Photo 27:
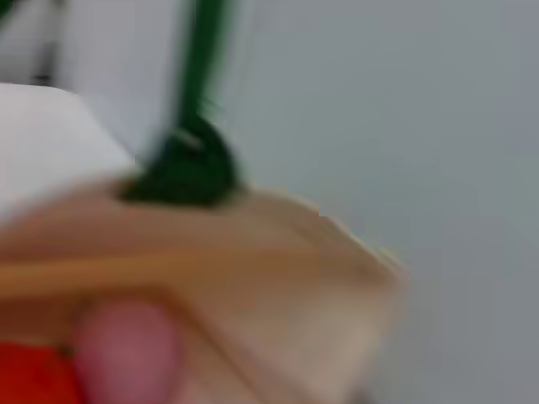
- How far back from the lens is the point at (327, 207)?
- Around 0.417 m.
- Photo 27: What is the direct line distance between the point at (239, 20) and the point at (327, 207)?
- 0.179 m
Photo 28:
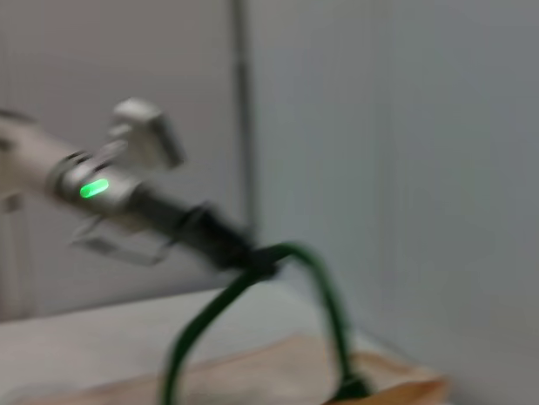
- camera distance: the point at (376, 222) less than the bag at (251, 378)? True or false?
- false
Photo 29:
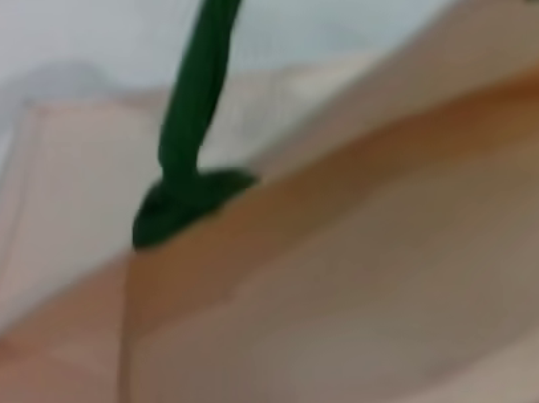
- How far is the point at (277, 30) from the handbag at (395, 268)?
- I get 0.267 m.
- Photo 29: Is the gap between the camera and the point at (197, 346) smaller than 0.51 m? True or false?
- true
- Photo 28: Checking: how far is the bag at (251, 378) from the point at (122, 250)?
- ~0.379 m
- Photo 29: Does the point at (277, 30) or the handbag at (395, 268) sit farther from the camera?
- The point at (277, 30).
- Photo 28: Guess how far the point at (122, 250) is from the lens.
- 0.875 m, roughly.
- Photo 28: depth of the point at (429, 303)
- That's 0.636 m.
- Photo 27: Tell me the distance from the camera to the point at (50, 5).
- 0.717 m, roughly.
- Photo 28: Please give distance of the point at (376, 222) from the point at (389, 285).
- ~0.085 m
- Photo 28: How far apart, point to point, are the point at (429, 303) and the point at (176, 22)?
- Roughly 0.586 m.
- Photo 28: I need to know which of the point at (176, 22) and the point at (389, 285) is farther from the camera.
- Probably the point at (176, 22).
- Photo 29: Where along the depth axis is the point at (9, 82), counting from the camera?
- The depth is 0.533 m.
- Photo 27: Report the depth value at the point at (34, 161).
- It's about 0.534 m away.
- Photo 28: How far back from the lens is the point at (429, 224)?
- 0.621 m from the camera.
